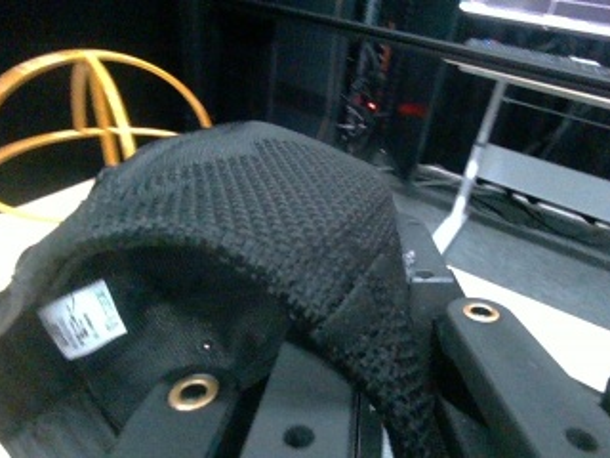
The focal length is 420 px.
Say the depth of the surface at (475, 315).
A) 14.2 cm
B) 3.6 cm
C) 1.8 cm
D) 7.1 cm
D
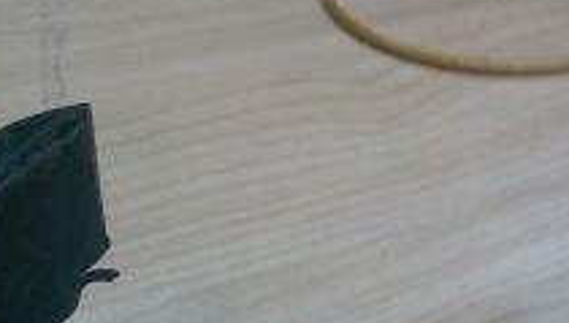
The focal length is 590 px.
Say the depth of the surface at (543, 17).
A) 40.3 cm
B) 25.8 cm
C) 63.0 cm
B
